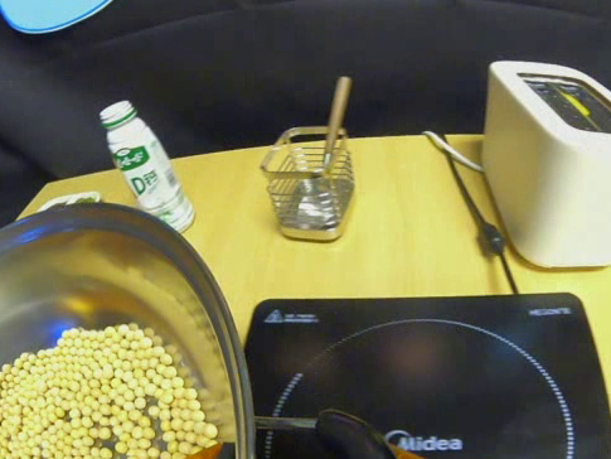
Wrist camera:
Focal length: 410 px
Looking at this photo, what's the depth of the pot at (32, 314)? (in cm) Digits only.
20.4
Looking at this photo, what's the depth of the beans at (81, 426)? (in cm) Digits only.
16.1
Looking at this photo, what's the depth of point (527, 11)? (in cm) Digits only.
54.0
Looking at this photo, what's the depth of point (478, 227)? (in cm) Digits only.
41.9
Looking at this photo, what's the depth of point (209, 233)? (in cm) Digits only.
49.5
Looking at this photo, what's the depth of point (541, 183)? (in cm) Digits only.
30.7
